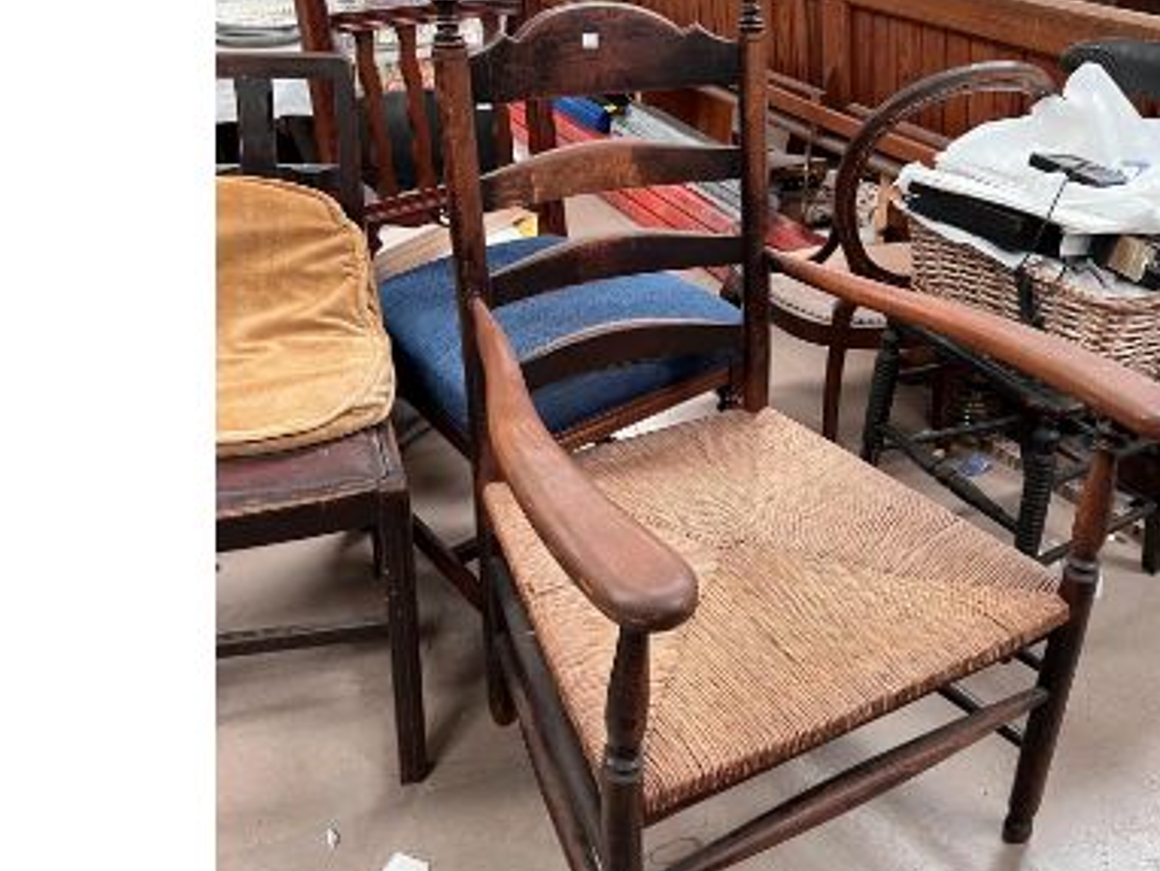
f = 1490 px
depth of the white plastic bag
[meters]
2.25
Find the depth of the black electronic device at (985, 220). [meters]
2.20
